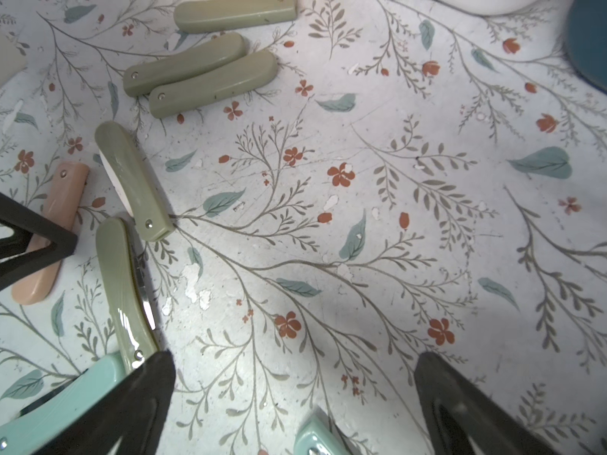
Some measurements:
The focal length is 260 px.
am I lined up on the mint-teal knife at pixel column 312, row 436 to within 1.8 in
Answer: No.
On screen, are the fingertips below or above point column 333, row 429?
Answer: Above.
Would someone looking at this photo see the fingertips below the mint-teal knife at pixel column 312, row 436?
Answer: No.
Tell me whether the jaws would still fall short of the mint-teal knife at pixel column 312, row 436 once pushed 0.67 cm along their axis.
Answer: Yes.
